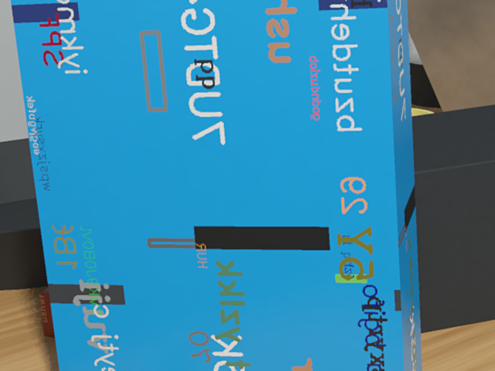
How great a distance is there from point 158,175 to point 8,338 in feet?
0.688

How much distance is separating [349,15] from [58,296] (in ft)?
0.601

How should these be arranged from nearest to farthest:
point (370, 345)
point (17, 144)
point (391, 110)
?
point (391, 110), point (370, 345), point (17, 144)

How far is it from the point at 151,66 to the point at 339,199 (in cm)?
9.5

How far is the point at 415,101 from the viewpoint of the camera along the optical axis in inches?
45.13

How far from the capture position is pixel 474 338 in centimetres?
63.1

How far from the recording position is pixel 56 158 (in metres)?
0.524

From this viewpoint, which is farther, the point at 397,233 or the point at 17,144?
the point at 17,144

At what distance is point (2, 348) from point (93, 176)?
0.601 feet

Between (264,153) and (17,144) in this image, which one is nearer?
(264,153)

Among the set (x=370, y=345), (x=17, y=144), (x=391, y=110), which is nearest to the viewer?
(x=391, y=110)

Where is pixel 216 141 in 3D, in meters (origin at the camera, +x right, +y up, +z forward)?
(-0.013, 0.018, 0.504)

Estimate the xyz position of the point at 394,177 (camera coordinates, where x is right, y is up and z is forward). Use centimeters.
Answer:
(5.9, 0.3, 49.0)

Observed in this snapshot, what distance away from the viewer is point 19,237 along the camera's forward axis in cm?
72.1

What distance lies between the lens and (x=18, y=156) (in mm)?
937

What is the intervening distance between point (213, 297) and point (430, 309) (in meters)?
0.159

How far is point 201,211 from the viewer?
0.515m

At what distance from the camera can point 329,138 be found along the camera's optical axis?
492 millimetres

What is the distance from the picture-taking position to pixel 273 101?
19.42 inches

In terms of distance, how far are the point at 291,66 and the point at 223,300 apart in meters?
0.108

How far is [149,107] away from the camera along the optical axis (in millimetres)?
507

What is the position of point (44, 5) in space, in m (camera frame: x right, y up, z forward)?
(-0.084, 0.074, 0.505)
